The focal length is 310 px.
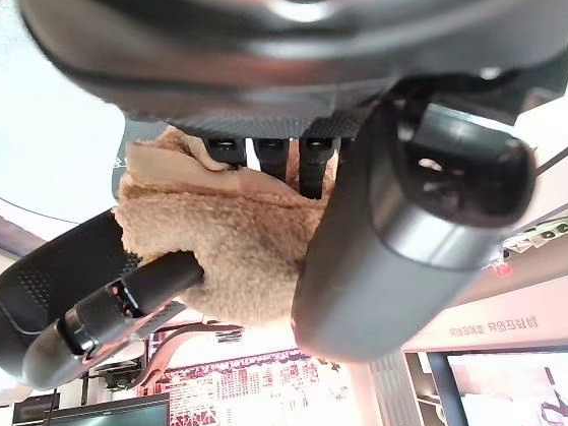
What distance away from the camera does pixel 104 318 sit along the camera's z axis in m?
0.122

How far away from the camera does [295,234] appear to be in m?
0.122

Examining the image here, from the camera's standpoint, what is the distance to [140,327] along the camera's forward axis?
138mm

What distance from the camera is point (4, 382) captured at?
0.607ft

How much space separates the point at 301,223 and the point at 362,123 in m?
0.063

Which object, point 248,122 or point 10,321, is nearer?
point 248,122

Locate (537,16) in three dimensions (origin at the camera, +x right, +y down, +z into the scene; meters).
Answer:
(0.034, -0.026, 0.041)

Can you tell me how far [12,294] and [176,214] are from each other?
0.115 meters

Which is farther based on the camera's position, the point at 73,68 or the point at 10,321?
the point at 10,321

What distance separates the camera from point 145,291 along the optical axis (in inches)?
4.68

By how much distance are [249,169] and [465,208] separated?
97mm

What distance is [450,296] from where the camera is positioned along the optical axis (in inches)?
2.36

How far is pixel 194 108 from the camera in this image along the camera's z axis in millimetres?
64

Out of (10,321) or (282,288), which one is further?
(10,321)

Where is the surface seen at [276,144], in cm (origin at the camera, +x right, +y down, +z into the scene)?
(-0.3, -2.6, 11.8)

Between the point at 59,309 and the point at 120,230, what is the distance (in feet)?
0.170

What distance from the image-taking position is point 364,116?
0.066 meters

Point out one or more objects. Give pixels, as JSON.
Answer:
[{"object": "cloth", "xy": [239, 237]}]
